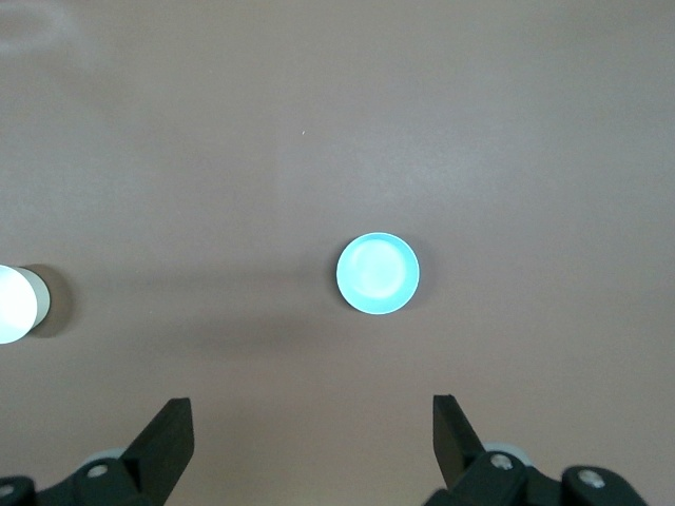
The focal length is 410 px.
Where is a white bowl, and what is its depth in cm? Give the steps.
Pixel: (13, 304)
Edges: (25, 269), (25, 335)
Apparent size = 335 - 269 = 66 px
Real size ≈ 9.8 cm
Distance = focal length · real size / apparent size = 410 · 9.8 / 66 = 60.9 cm
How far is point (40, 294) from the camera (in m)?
0.61
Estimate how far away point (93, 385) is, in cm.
66.7
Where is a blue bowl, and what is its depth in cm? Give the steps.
Pixel: (378, 273)
Edges: (336, 266), (418, 280)
Apparent size = √((418 - 336)² + (280 - 266)²) = 83 px
Real size ≈ 12.4 cm
Distance = focal length · real size / apparent size = 410 · 12.4 / 83 = 61.3 cm
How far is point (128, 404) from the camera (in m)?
0.67
